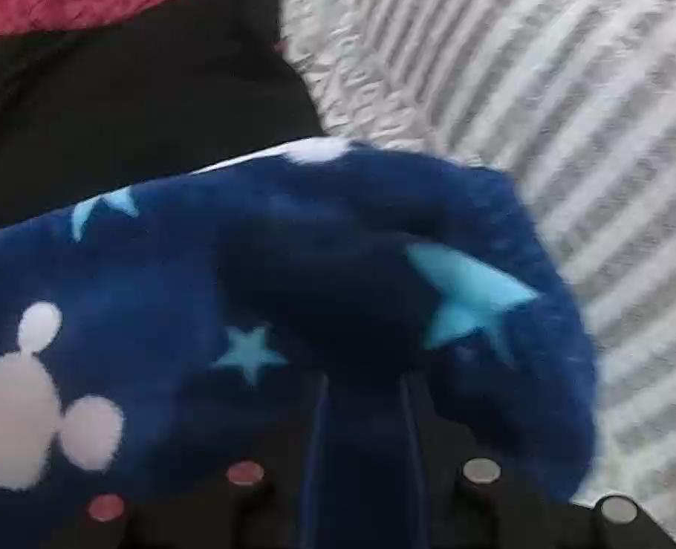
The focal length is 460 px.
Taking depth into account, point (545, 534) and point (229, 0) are 0.35 metres apart.
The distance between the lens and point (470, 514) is 0.08 metres.
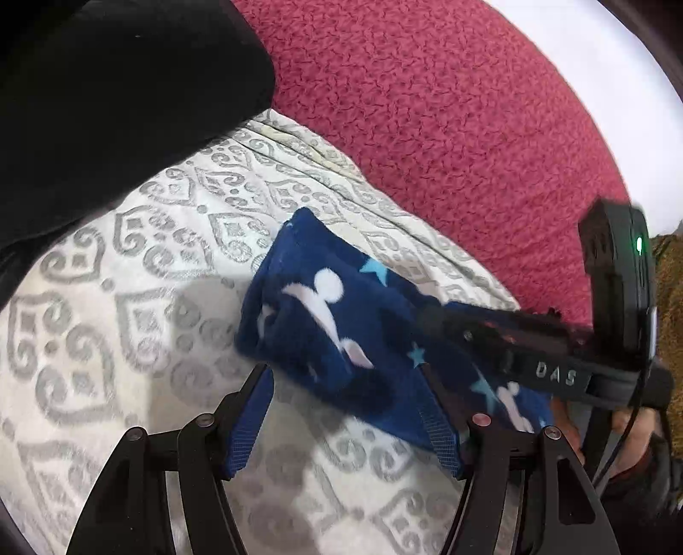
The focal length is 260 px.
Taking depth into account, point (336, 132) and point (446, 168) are 0.19 metres apart.
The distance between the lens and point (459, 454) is 0.06 metres.
